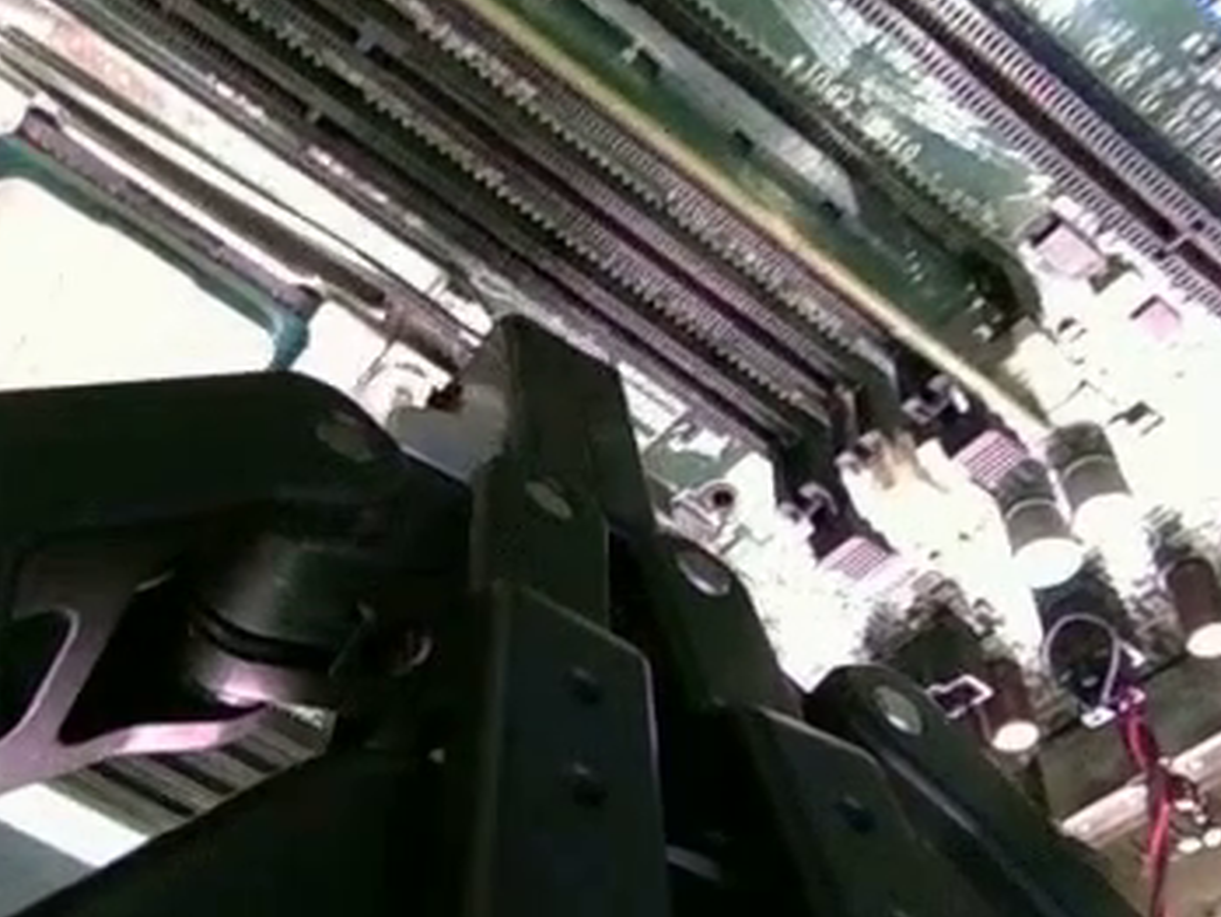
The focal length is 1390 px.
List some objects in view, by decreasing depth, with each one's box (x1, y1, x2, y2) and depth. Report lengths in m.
1. black cylindrical capacitor: [983, 658, 1039, 756], 0.191 m
2. black cylindrical capacitor: [1001, 480, 1088, 592], 0.175 m
3. black cylindrical capacitor: [1057, 430, 1134, 532], 0.172 m

